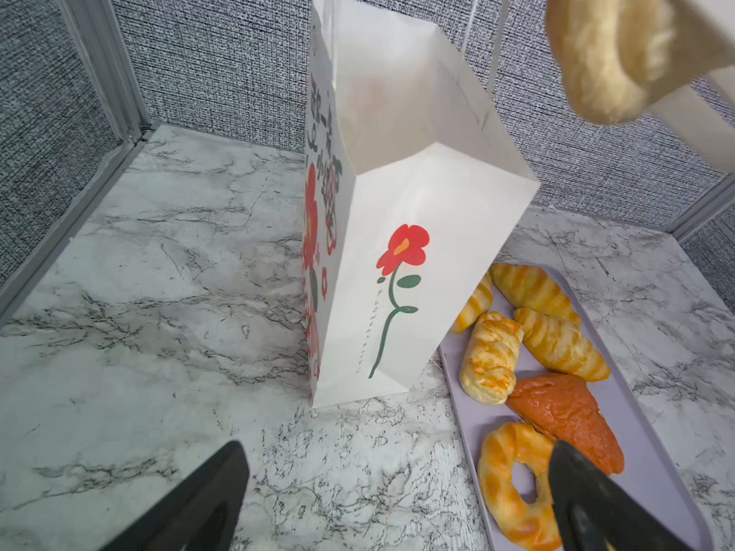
* **camera range to the braided roll at (x=491, y=357):** 34.6 cm.
* **camera range to the point at (x=285, y=503):** 27.5 cm.
* **camera range to the point at (x=652, y=274):** 57.8 cm.
* **camera range to the point at (x=261, y=63):** 51.4 cm.
* **camera range to the point at (x=170, y=180):** 47.4 cm.
